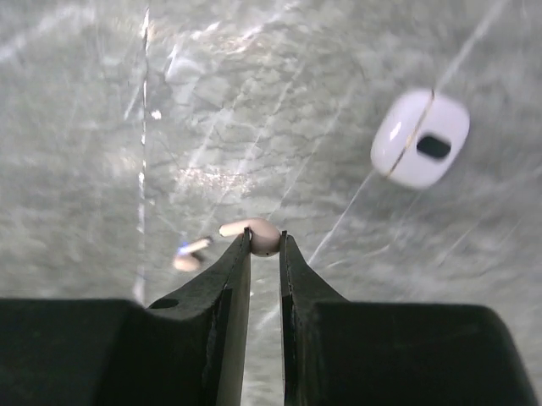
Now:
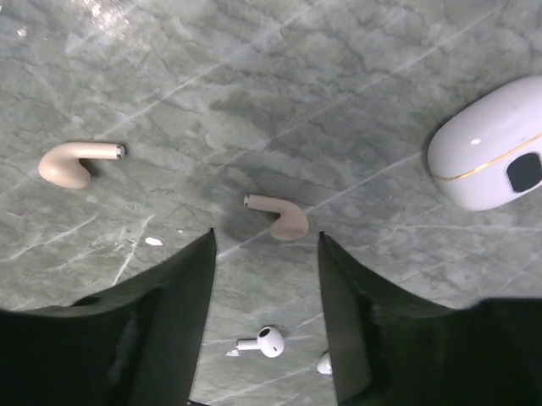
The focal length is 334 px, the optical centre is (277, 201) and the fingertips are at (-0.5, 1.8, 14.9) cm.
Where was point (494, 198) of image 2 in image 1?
[430, 173]
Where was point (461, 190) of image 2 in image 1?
[404, 176]
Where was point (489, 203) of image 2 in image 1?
[430, 177]
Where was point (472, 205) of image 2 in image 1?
[420, 182]
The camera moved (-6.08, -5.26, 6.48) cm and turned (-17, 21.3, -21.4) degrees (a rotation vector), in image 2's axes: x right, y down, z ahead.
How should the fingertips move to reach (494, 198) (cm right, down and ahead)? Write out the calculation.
Same point in image 1: (430, 173)
Lens distortion: small
With the camera's turn undone = (430, 173) rotated by (17, -21.3, 21.4) degrees = (320, 111)
Disparity in x = 320 - 494 = -174 px
Pixels from centre = 320 - 277 = 43 px
Depth = (focal length * move right - pixels from centre * move ahead) / disparity = (334 * (-6.08) - 43 * 6.48) / (-174) = (-2030.72 - 278.64) / (-174) = -2309.36 / (-174) = 13.3 cm
Right of the camera: about 8.8 cm
Down from the camera: about -0.1 cm
From the fingertips = (right, down, depth) - fingertips = (8.8, -0.1, 13.3) - (-0.5, 1.8, 14.9) = (9.3, -1.9, -1.6) cm
Between the fingers? no
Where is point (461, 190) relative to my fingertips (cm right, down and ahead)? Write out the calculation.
Same point in image 1: (404, 176)
Lens distortion: small
With the camera's turn undone = (404, 176) rotated by (17, -21.3, 21.4) degrees = (298, 104)
Disparity in x = 298 - 461 = -163 px
Pixels from centre = 298 - 277 = 21 px
Depth = (focal length * move right - pixels from centre * move ahead) / disparity = (334 * (-6.08) - 21 * 6.48) / (-163) = (-2030.72 - 136.08) / (-163) = -2166.8 / (-163) = 13.3 cm
Right of the camera = (x - centre x) * depth / focal length = (461 - 277) * 13.3 / 334 = 7.3 cm
Down from the camera = (y - centre y) * depth / focal length = (190 - 201) * 13.3 / 334 = -0.4 cm
From the fingertips = (right, down, depth) - fingertips = (7.3, -0.4, 13.3) - (-0.5, 1.8, 14.9) = (7.8, -2.2, -1.6) cm
Between the fingers? no
